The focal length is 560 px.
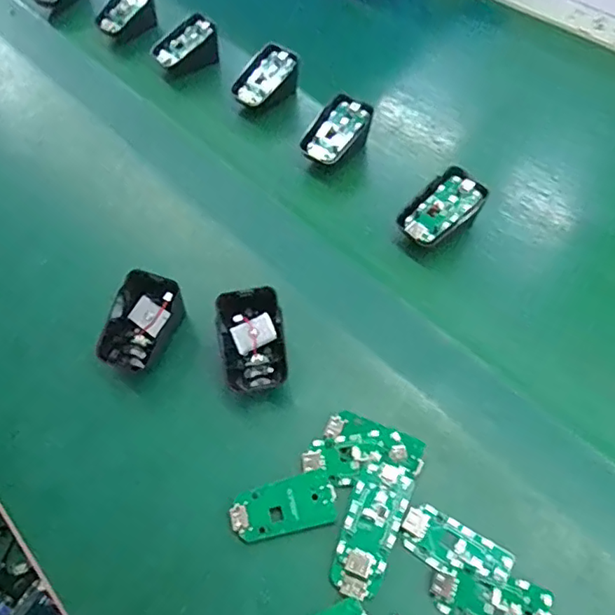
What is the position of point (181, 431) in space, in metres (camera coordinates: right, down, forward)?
(-0.085, 0.084, 0.376)

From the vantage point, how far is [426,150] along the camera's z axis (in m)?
0.530

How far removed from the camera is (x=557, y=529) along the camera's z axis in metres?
0.328

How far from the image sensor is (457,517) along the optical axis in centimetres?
33.4

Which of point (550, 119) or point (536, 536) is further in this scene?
point (550, 119)

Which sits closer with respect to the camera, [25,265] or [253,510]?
[253,510]

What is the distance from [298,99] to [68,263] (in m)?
0.292

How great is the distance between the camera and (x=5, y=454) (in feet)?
1.267

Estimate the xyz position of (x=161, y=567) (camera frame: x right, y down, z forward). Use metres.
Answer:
(-0.088, 0.157, 0.336)

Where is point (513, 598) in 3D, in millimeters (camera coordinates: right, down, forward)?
(114, 161, 307)

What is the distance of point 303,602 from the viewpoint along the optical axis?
0.313 meters

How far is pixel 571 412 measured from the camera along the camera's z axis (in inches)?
38.37

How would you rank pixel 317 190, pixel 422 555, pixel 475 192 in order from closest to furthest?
pixel 422 555
pixel 475 192
pixel 317 190

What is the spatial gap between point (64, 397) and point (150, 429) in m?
0.075

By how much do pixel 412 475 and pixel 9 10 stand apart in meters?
0.731

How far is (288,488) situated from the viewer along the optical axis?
0.344m

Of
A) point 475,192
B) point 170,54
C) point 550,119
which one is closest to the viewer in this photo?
point 475,192

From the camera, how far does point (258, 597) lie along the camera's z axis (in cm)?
31.6

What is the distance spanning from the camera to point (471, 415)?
0.368 meters

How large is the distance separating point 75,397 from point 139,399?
0.050 metres

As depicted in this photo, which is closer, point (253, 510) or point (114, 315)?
point (253, 510)

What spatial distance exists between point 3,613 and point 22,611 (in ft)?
0.064

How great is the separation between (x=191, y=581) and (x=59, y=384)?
174mm
